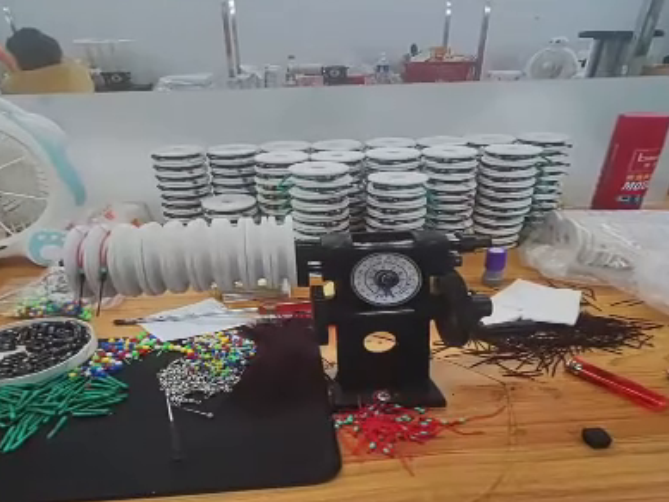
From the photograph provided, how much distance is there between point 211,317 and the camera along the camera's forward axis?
22.12 inches

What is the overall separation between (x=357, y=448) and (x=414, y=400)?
0.242 feet

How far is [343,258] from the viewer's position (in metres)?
0.385

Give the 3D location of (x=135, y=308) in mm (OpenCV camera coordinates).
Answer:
(-218, 85, 579)

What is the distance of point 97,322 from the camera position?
0.531 m

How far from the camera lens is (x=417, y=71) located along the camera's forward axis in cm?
306.1

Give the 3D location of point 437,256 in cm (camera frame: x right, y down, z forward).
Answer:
(7.4, 0.6, 39.3)

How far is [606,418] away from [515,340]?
0.125m

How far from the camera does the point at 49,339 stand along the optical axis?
500 mm

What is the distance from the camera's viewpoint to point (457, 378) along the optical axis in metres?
0.450

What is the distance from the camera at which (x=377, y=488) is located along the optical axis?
1.102 ft

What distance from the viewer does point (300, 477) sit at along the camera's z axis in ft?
1.137

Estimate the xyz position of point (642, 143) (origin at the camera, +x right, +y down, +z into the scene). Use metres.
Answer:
(0.418, -0.193, 0.759)

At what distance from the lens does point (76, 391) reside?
42.4cm
